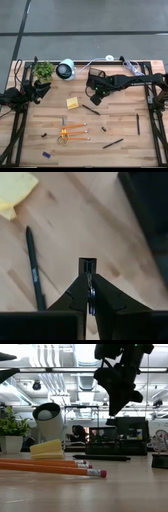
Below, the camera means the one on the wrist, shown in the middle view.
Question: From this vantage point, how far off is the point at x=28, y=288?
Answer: around 22.7 centimetres

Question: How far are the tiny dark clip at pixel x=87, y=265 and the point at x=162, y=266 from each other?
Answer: around 14.2 centimetres

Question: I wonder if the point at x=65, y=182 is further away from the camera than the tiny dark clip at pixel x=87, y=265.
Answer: yes

